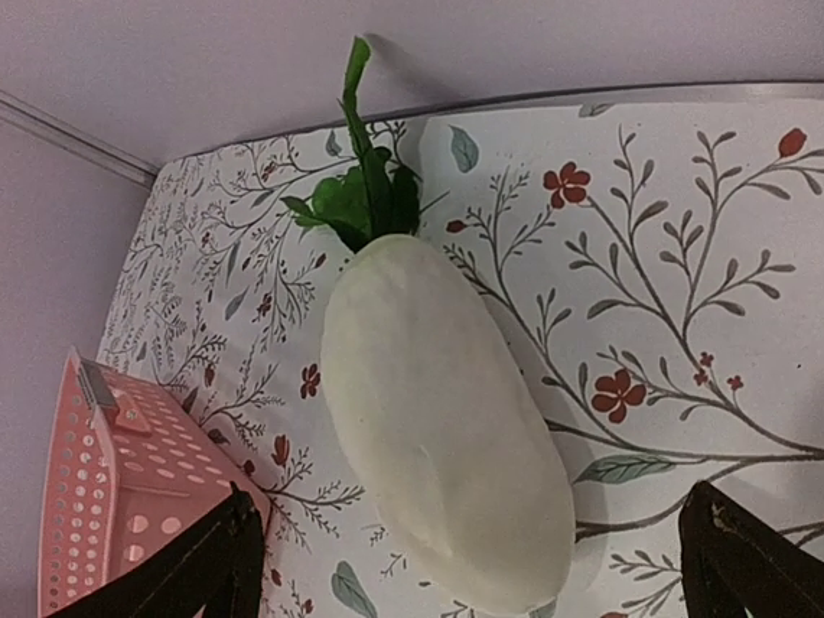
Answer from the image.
**Question:** How far should the hand move laterally to line up with the radish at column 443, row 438?
**Answer:** Just about 0.6cm left.

**Question:** Distance from the jaw tips to the radish along the approach axis?
**Answer:** 2.3cm from the fingertips.

**Question:** To get my fingers lined up with the pink basket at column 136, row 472, which way and how far do I move sideways?
**Answer:** Just about 13.8cm left.

**Question:** What's the approach distance from the fingertips to the pink basket?
**Answer:** The pink basket: 4.9cm.

